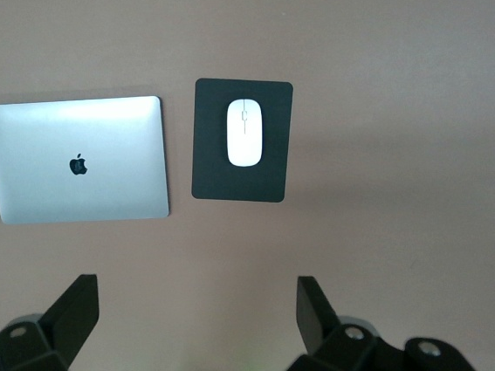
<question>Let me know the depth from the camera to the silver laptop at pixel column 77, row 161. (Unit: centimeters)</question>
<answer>58.4 cm</answer>
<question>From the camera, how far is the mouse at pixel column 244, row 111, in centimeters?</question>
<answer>55.7 cm</answer>
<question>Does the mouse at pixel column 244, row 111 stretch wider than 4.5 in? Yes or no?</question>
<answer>no</answer>
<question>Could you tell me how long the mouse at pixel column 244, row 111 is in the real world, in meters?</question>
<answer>0.112 m</answer>
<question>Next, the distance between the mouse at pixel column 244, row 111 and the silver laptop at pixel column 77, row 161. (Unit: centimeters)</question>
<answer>29.9 cm</answer>
